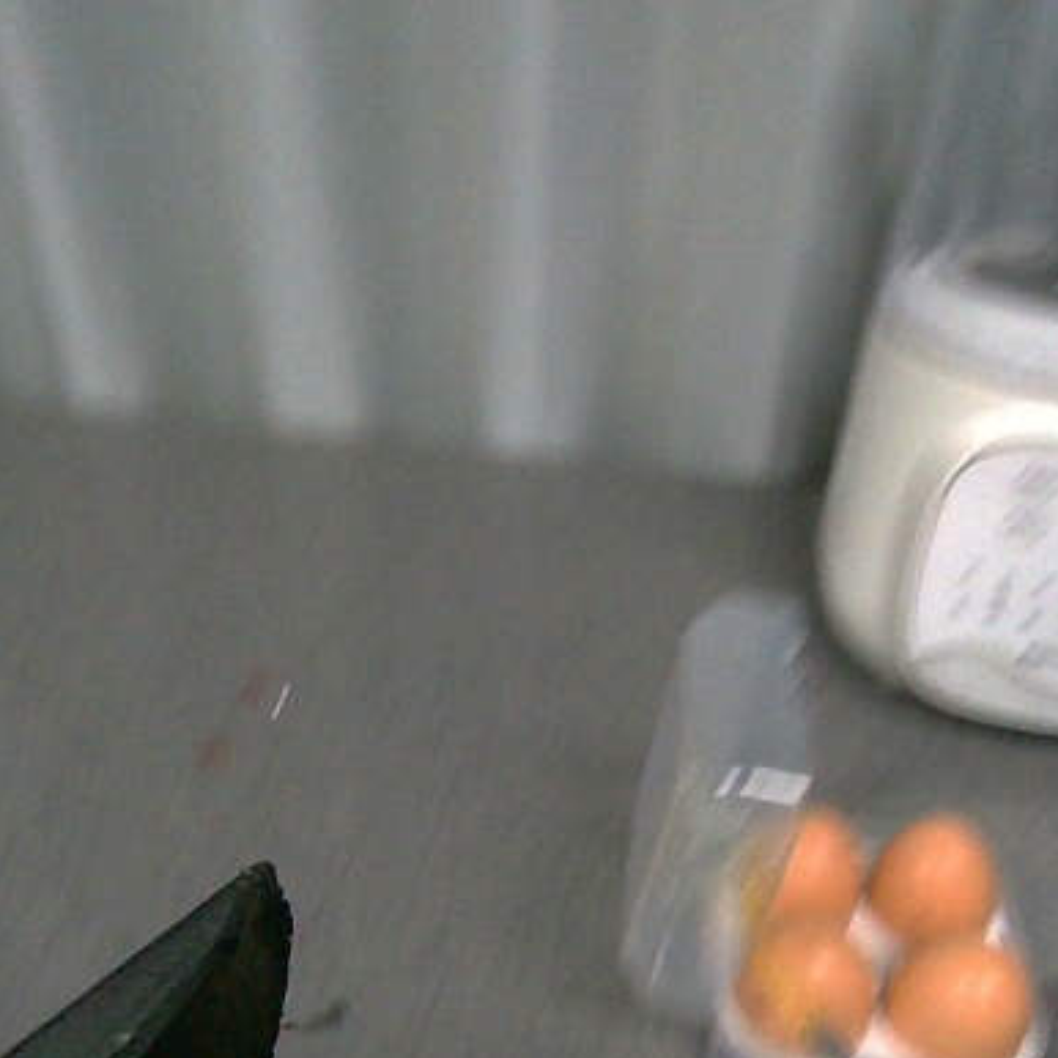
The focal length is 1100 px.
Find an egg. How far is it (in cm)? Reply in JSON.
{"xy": [963, 993], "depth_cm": 30.9}
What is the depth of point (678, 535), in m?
0.665
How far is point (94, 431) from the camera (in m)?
0.738
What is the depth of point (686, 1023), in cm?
35.4
